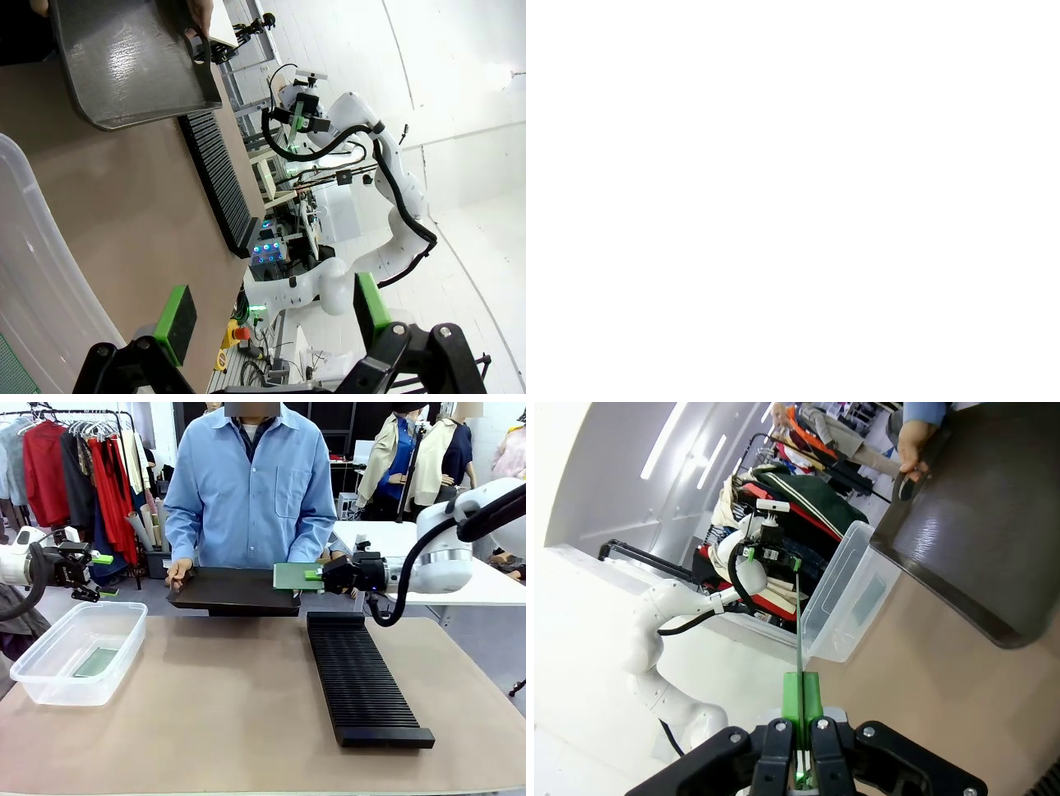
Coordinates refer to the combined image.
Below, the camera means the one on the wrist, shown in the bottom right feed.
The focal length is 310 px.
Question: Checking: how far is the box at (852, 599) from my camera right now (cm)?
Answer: It's roughly 61.6 centimetres from the lens.

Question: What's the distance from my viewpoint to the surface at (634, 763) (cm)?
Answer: That's 223.0 centimetres.

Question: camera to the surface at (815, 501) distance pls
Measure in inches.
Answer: 64.2 inches from the camera.

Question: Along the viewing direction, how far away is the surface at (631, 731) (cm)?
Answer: Approximately 210.1 centimetres.

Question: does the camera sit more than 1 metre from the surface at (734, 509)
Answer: yes

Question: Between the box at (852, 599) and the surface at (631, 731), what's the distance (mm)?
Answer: Approximately 2367 millimetres.

